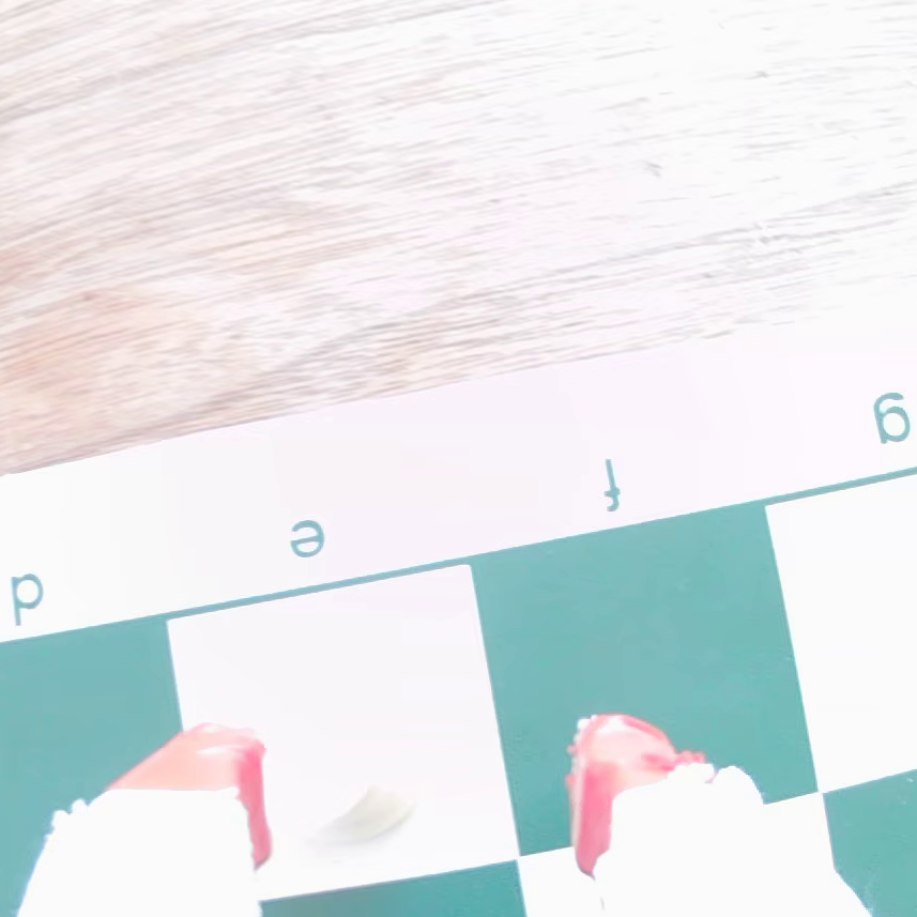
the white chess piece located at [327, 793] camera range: 0.157 m
